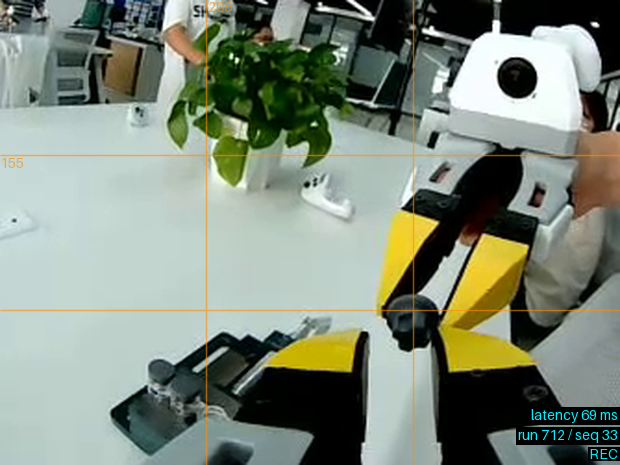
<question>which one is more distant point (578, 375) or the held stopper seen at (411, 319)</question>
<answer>point (578, 375)</answer>
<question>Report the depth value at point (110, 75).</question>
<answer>3.944 m</answer>
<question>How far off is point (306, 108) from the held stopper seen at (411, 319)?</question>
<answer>0.582 m</answer>
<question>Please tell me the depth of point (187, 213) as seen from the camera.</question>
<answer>0.598 m</answer>
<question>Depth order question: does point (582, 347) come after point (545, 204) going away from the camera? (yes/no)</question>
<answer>yes</answer>
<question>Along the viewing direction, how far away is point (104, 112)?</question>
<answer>1.009 m</answer>
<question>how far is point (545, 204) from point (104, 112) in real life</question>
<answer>1.164 m</answer>
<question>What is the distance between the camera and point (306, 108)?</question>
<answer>0.653 m</answer>
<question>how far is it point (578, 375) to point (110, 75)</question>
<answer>4.900 m</answer>
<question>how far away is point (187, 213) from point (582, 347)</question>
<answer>0.557 m</answer>
